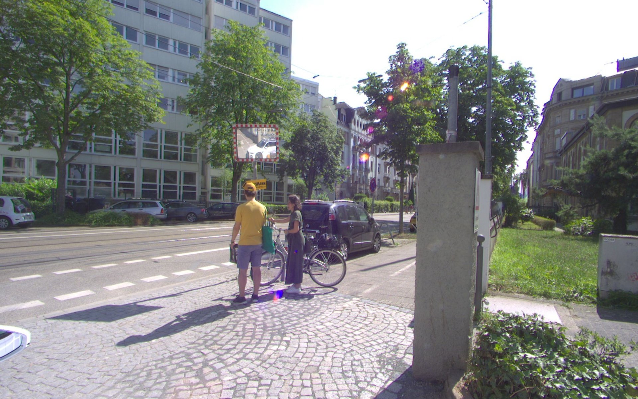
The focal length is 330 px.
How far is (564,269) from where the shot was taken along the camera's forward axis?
651cm

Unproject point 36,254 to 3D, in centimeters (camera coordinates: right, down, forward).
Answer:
(-722, 120, 833)

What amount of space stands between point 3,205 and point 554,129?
195 feet

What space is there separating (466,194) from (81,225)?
1963 centimetres

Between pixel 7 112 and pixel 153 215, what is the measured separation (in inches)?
315

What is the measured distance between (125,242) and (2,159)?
21.7m

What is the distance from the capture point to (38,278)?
6.20 meters

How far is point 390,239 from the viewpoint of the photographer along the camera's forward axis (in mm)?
15286

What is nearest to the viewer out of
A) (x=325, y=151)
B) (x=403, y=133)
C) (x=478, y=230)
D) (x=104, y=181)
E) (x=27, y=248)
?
(x=478, y=230)

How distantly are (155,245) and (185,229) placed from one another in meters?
6.09

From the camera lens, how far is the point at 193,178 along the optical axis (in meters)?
35.2

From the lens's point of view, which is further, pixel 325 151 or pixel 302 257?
pixel 325 151

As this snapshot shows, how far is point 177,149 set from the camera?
3632cm

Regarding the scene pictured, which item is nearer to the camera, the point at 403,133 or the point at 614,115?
the point at 403,133

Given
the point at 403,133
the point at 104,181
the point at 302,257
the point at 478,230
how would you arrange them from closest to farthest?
the point at 478,230 < the point at 302,257 < the point at 403,133 < the point at 104,181

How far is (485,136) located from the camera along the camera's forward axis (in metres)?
28.6

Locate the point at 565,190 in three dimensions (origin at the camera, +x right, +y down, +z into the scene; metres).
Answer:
(12.13, -0.74, 16.10)

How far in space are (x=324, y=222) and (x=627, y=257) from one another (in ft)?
19.1

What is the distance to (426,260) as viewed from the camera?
29.9 feet

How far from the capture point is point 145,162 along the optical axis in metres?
30.6

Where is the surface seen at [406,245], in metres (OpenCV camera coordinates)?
(3.44, 1.53, 12.93)

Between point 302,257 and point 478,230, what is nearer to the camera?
point 478,230

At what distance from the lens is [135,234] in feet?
44.2
